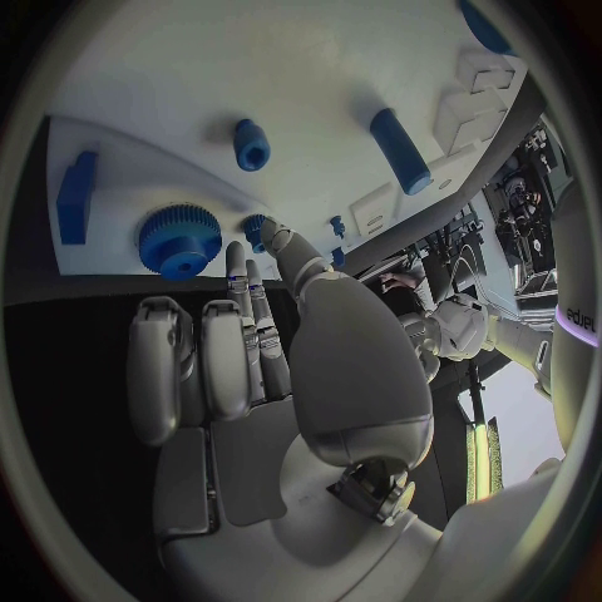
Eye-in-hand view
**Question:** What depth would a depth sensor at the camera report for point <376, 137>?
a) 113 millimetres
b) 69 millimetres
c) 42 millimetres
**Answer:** b

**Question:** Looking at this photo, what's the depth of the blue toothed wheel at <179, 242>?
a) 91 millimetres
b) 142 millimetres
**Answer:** a

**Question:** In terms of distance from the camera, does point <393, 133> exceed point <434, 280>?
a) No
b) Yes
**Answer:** a

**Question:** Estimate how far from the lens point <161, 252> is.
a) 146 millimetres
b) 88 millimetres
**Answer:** b

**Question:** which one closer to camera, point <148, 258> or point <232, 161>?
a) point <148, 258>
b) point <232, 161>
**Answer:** b

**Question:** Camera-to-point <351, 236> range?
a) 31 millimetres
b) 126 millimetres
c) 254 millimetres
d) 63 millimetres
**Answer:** c

